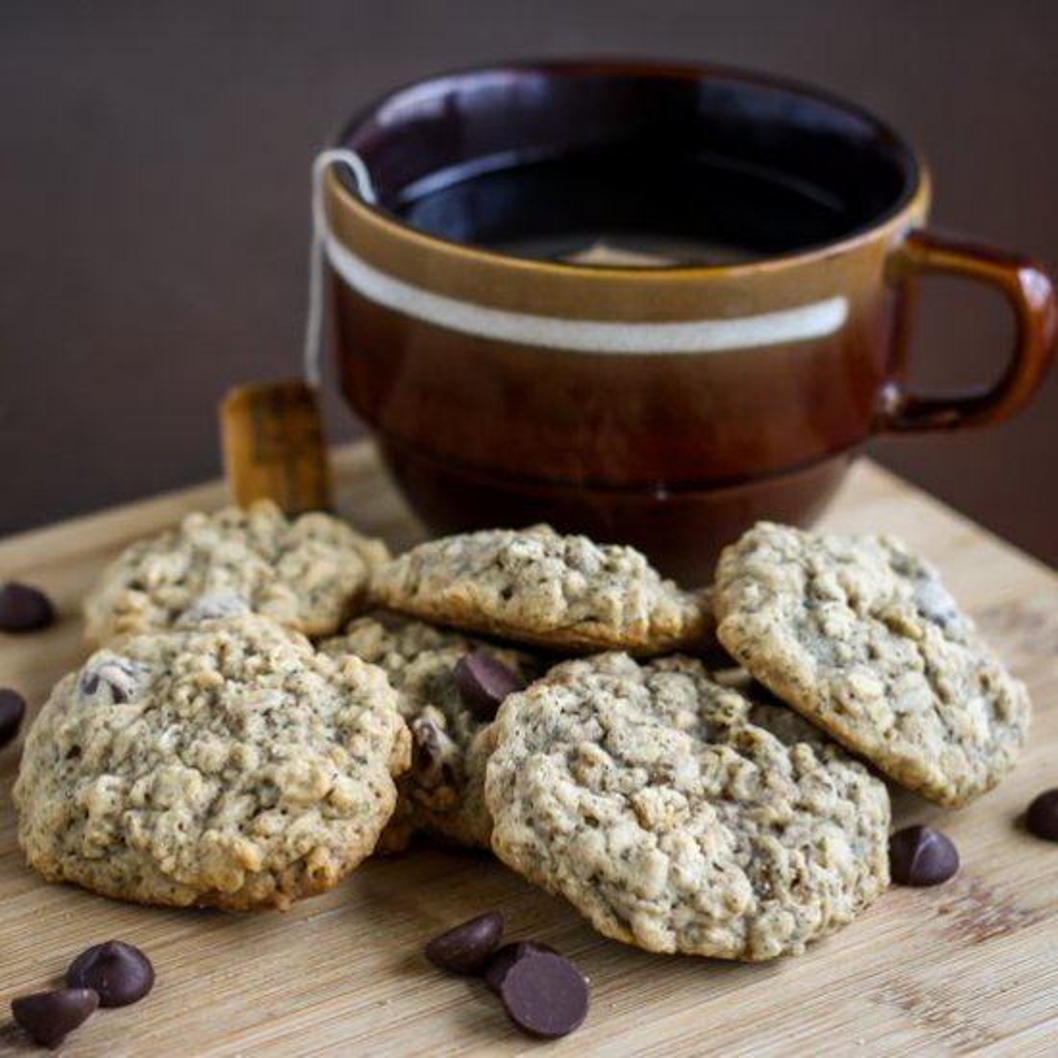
measured distance the cookie with cracked surface seen at 681,812 to the chocolate chip seen at 545,995 (centimetres): 3.2
the chocolate chip seen at 545,995 physical width (centimetres): 1.2
the dark brown mug rim longest visible dimension (centimetres): 10.1
closer one (the dark brown mug rim, the cookie with cracked surface seen at 681,812): cookie with cracked surface
